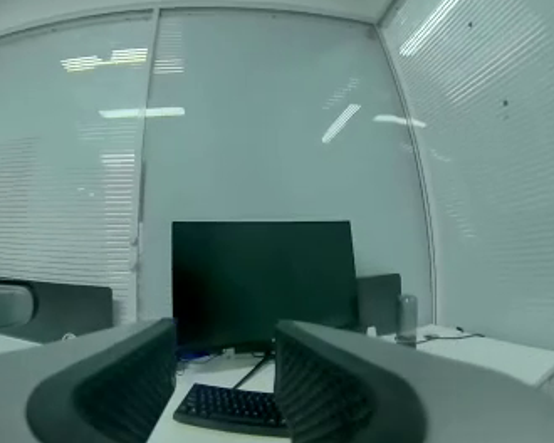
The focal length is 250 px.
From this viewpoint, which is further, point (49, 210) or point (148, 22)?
point (148, 22)

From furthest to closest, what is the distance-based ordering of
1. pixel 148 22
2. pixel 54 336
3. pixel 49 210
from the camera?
1. pixel 148 22
2. pixel 49 210
3. pixel 54 336

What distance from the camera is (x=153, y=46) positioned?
93.3cm

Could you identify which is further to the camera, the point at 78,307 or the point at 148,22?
the point at 148,22

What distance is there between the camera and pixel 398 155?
1172 millimetres

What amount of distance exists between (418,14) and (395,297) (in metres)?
1.307

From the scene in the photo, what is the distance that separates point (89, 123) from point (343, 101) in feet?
3.812

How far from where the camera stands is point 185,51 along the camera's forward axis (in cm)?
97.5

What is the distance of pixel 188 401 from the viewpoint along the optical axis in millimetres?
498

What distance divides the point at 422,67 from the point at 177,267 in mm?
1367

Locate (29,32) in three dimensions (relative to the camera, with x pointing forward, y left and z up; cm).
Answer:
(76.4, 136.1, 107.5)

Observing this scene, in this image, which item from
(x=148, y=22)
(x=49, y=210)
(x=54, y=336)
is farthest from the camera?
(x=148, y=22)

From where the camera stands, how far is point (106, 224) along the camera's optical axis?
2.687 feet

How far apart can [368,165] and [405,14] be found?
859mm

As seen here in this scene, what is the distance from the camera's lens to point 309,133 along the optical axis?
1067 mm

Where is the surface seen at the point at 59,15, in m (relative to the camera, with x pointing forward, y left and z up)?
(0.796, 1.150, 1.143)

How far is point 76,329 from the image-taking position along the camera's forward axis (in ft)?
2.320

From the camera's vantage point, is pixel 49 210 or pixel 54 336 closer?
pixel 54 336

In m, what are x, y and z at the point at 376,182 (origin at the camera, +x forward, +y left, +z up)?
(1.120, -0.445, 0.166)

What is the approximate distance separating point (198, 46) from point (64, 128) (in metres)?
0.742

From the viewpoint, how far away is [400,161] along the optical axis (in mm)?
1169

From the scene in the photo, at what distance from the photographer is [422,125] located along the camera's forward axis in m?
1.144

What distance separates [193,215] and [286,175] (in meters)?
0.398
